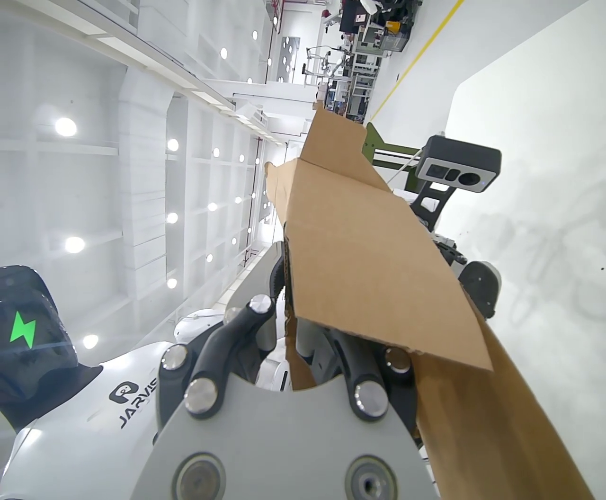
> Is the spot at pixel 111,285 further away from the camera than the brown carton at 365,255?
Yes.
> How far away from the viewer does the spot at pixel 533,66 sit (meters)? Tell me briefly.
0.31m or so.
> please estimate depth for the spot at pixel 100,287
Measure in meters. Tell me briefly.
Depth: 3.45m.
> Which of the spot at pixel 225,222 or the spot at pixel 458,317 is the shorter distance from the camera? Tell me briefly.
The spot at pixel 458,317, I think.
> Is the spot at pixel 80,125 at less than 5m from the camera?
Yes.
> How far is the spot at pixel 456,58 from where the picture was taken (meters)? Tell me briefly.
Close to 1.33m.
